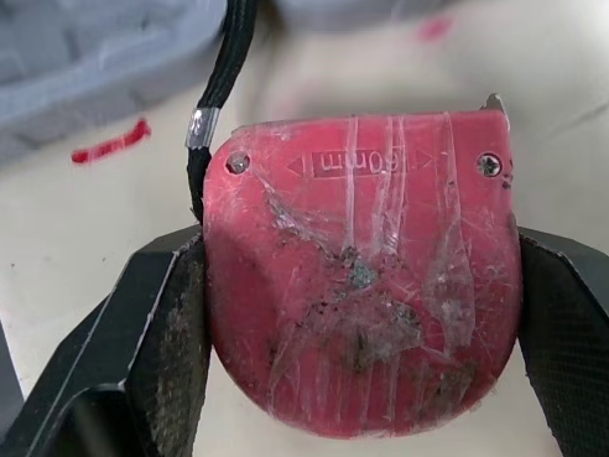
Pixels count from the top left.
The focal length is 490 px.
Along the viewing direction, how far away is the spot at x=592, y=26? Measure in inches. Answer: ~4.7in
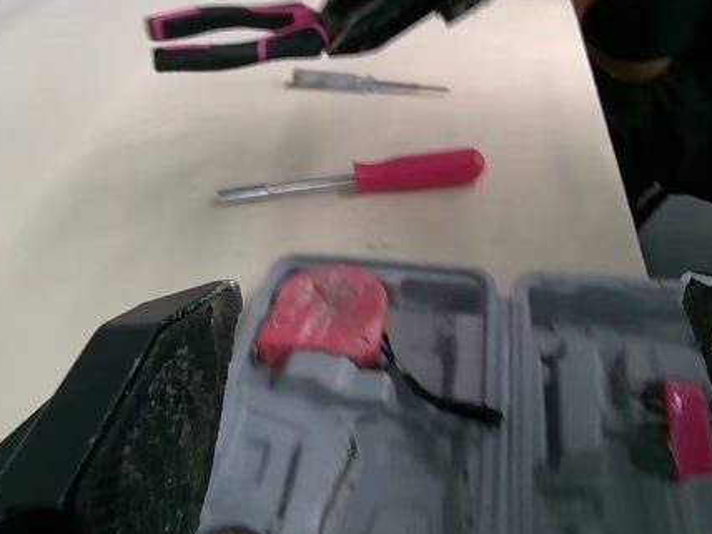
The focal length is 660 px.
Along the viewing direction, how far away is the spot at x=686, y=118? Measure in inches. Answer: ~32.1in
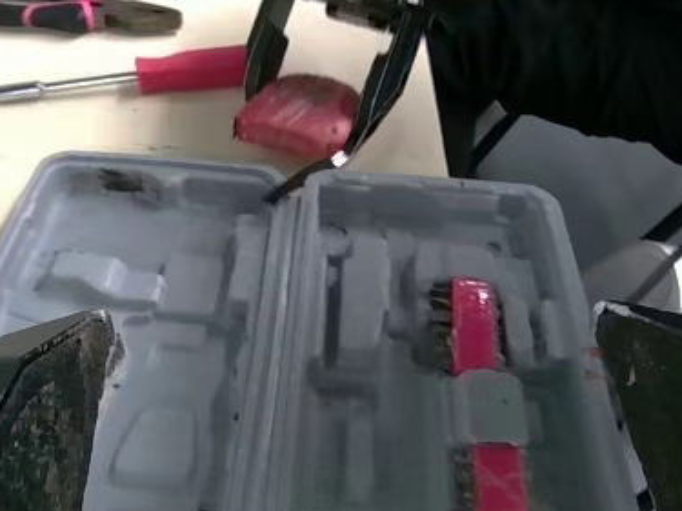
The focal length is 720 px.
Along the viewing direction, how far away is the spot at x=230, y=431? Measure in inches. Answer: ~9.6in
